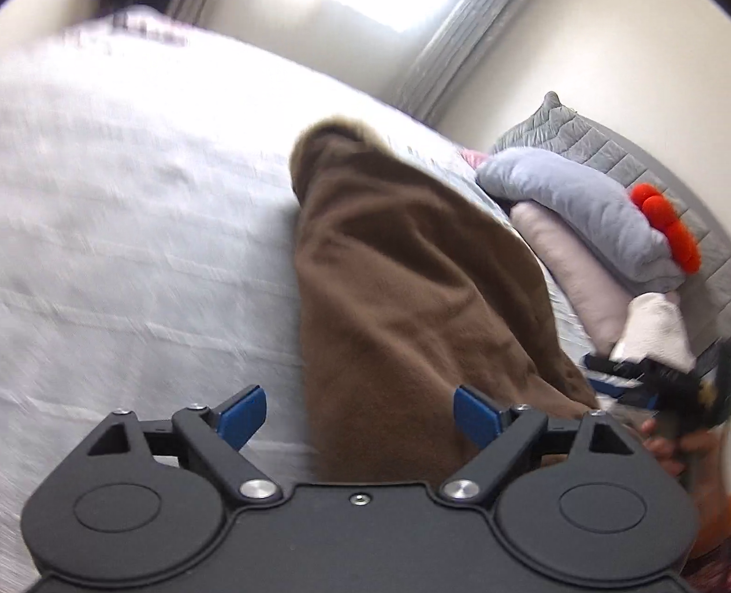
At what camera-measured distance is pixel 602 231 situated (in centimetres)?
72.2

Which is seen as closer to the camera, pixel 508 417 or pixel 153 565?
pixel 153 565

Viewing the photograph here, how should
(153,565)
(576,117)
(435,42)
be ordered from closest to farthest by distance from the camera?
(153,565) < (576,117) < (435,42)

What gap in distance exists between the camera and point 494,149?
175.5cm

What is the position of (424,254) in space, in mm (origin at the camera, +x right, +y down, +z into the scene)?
(45, -32, 263)

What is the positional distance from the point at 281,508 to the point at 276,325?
226mm

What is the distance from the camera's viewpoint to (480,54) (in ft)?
6.589

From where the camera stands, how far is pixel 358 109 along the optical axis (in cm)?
107.3

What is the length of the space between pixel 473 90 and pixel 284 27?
1414mm

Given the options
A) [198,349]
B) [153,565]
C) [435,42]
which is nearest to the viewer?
[153,565]

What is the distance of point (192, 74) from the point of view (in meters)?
0.608

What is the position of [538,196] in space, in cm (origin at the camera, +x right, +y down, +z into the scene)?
(51.8, -30.5, 92.1)

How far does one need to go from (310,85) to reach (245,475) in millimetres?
1245

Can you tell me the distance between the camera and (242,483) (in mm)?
60

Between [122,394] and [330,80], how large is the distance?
1.526 meters

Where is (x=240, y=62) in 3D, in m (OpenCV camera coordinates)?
(-0.396, -0.761, 0.881)

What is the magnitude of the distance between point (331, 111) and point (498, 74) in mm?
1852

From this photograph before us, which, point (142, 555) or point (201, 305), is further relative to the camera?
point (201, 305)

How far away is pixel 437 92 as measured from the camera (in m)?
2.183

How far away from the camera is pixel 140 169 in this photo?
305mm

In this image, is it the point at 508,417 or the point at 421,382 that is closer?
the point at 508,417

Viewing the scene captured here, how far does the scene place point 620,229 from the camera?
691 mm

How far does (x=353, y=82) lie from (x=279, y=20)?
28.24 inches
